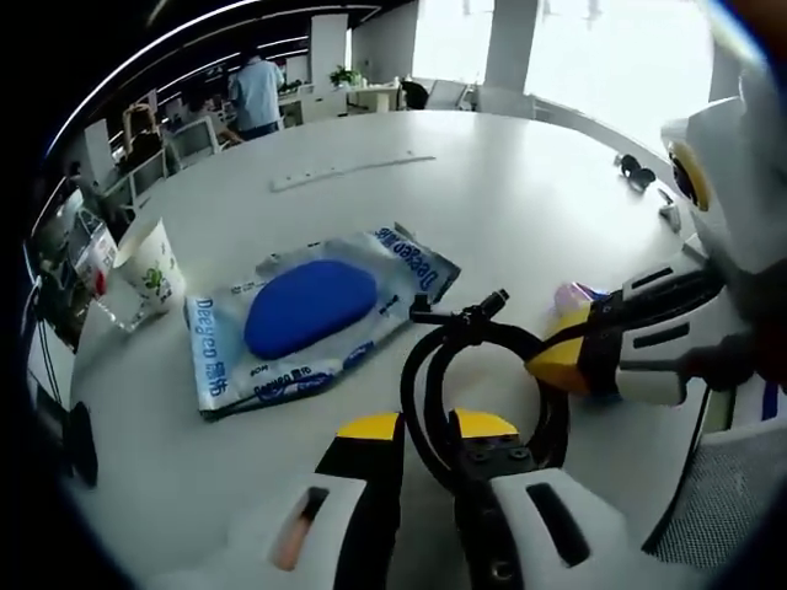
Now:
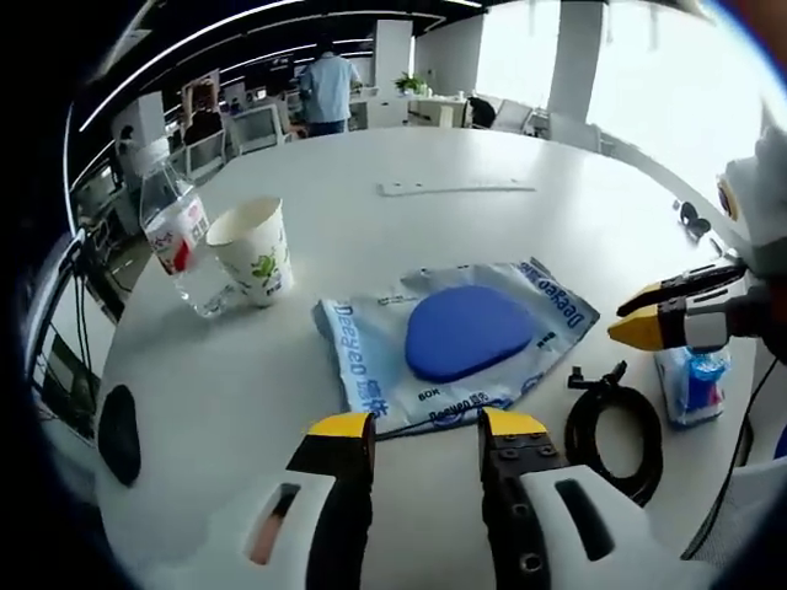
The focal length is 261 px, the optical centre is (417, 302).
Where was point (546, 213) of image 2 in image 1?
[438, 177]
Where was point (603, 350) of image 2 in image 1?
hidden
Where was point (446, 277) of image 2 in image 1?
[295, 257]
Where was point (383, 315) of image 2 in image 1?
[234, 302]
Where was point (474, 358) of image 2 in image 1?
[301, 332]
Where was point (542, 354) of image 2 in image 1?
[380, 321]
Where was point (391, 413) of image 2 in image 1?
[228, 390]
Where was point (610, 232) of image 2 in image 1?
[518, 187]
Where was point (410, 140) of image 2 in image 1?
[320, 133]
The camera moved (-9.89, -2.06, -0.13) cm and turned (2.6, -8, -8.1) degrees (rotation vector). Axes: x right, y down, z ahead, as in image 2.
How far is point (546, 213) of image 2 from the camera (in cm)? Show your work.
Match in image 1: (438, 177)
Lens distortion: too large to triangulate
Depth: about 36.3 cm
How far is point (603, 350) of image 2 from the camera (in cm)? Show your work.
Match in image 1: hidden, so can't triangulate
Depth: about 19.3 cm
